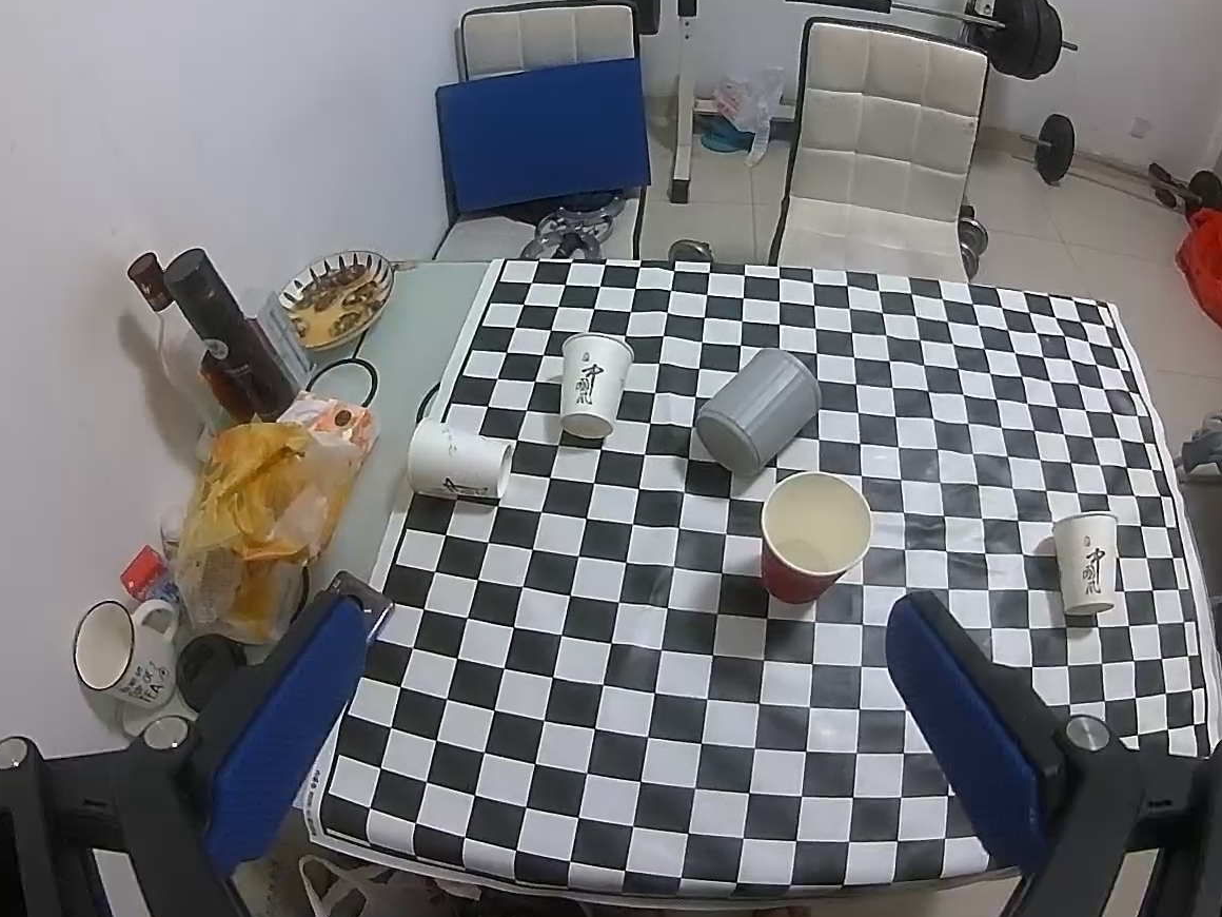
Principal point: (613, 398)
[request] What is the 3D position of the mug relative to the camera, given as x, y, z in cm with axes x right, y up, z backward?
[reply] [-47.2, -23.5, -45.5]
